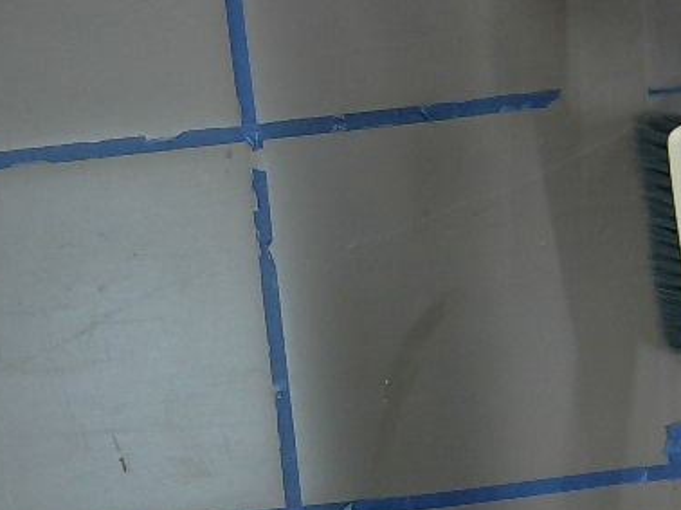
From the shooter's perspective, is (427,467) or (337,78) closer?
(337,78)

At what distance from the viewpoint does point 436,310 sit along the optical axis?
1.687 feet

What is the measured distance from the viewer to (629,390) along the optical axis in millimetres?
528

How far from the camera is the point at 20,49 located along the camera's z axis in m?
0.478

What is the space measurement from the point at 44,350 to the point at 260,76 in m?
0.211

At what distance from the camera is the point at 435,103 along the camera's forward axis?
0.499m

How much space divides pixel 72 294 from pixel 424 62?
25.2 cm

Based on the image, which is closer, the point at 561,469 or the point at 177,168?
the point at 177,168

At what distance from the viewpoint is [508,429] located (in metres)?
0.526

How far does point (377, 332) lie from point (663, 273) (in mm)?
178

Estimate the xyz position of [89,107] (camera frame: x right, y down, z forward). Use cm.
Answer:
(-14.8, -8.7, 48.5)

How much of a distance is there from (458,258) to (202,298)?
6.18 inches

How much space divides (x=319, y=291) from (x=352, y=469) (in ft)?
0.375

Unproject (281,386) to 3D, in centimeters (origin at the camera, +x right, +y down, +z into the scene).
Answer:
(-3.6, 8.1, 51.3)

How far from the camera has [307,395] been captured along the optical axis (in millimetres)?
515

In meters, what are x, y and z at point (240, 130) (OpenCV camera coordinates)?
(-0.059, -0.074, 0.493)

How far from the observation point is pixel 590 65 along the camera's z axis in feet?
1.648

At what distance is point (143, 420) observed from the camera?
0.510 meters

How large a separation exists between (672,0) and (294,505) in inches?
14.96

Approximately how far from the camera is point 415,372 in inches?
20.38
